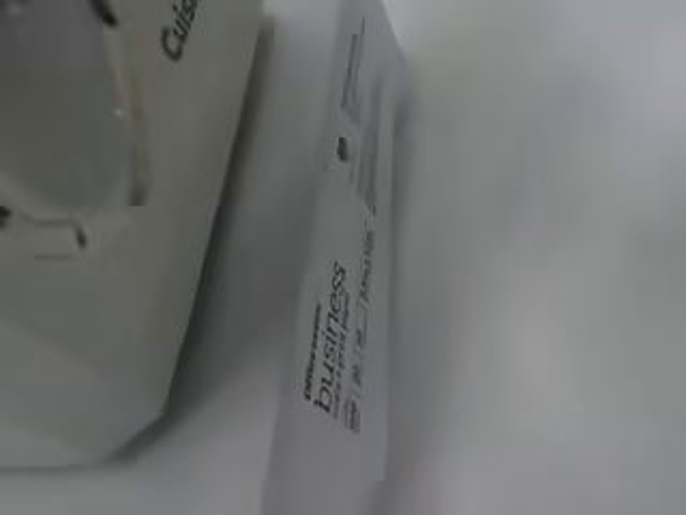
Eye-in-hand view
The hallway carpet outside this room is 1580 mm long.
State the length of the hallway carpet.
The hallway carpet is 1580 mm long.
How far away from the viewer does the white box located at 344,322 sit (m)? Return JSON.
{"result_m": 0.17}
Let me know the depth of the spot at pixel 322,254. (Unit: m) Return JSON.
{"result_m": 0.17}
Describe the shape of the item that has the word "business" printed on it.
Long, narrow and roughly rectangular
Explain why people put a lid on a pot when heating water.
A lid keeps the heat in, so the water boils sooner.
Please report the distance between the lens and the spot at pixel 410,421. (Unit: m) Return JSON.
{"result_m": 0.20}
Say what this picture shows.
A white package labelled "business" stands next to a pale item with part of a brand name, "Cuis", on a whitish surface.
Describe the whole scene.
The view is blurry and mostly white and grey. A pale item with dark lettering fills the left side, and a narrow white package with printed text stands near the middle. The right side is a plain, pale area with nothing on it.
